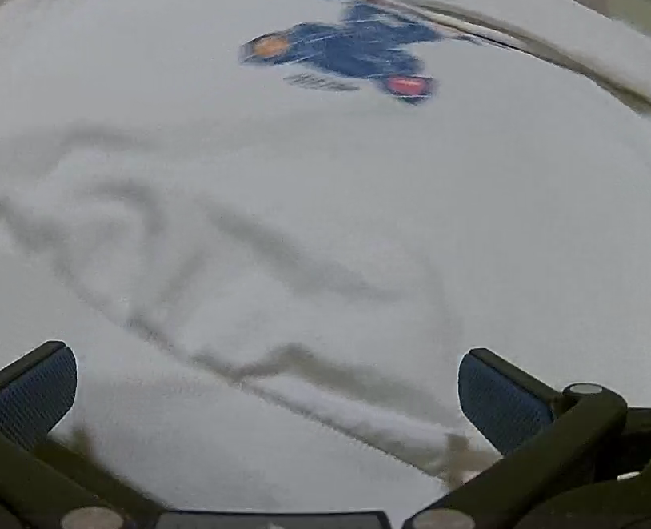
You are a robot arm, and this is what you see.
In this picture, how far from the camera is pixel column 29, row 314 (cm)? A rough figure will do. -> 17 cm.
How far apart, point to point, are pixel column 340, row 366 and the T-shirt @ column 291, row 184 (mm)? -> 82 mm.
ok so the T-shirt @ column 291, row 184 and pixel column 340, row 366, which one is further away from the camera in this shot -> The T-shirt @ column 291, row 184.
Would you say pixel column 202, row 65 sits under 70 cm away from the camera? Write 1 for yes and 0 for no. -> 1
